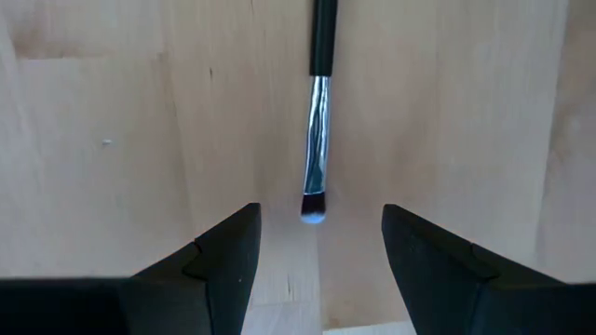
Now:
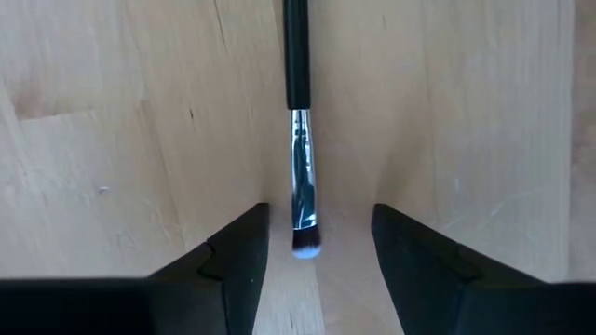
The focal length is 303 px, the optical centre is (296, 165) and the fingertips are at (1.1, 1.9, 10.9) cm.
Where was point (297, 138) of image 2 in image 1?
[316, 105]
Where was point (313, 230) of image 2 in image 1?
[320, 198]
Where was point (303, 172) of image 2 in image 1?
[318, 139]
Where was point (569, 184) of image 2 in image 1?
[545, 171]
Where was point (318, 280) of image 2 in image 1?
[318, 246]
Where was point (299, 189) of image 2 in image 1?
[312, 155]
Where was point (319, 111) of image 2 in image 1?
[337, 87]
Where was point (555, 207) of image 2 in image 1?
[531, 193]
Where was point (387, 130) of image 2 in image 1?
[395, 112]
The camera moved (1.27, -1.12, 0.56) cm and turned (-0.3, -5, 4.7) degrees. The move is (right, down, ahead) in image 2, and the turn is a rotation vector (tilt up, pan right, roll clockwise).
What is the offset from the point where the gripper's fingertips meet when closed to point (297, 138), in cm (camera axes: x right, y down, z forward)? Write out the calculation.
In image 1: (316, 105)
Lens distortion: small
With the camera's turn undone = (316, 105) rotated by (0.3, 5, -4.7) degrees = (338, 100)
Disparity in x = 338 - 297 = 41 px
Pixels from centre = 338 - 296 = 42 px
Depth = (focal length * move right - pixels from centre * move ahead) / disparity = (303 * 1.27 - 42 * 0.56) / 41 = (384.81 - 23.52) / 41 = 361.29 / 41 = 8.8 cm
Right of the camera = (x - centre x) * depth / focal length = (297 - 296) * 8.8 / 303 = 0.0 cm
Down from the camera = (y - centre y) * depth / focal length = (138 - 165) * 8.8 / 303 = -0.8 cm
Offset = (right, down, depth) - fingertips = (0.0, -0.8, 8.8) - (1.1, 1.9, 10.9) = (-1.1, -2.7, -2.1) cm
Would closing now pinch that exact spot? no
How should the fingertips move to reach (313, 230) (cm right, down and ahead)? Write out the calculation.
In image 1: (320, 198)
Lens distortion: small
With the camera's turn undone = (320, 198) rotated by (0.3, 5, -4.7) degrees = (349, 194)
Disparity in x = 349 - 313 = 36 px
Pixels from centre = 349 - 296 = 53 px
Depth = (focal length * move right - pixels from centre * move ahead) / disparity = (303 * 1.27 - 53 * 0.56) / 36 = (384.81 - 29.68) / 36 = 355.13 / 36 = 9.9 cm
Right of the camera = (x - centre x) * depth / focal length = (313 - 296) * 9.9 / 303 = 0.6 cm
Down from the camera = (y - centre y) * depth / focal length = (230 - 165) * 9.9 / 303 = 2.1 cm
Offset = (right, down, depth) - fingertips = (0.6, 2.1, 9.9) - (1.1, 1.9, 10.9) = (-0.5, 0.2, -1.0) cm
Would closing now pinch that exact spot? yes
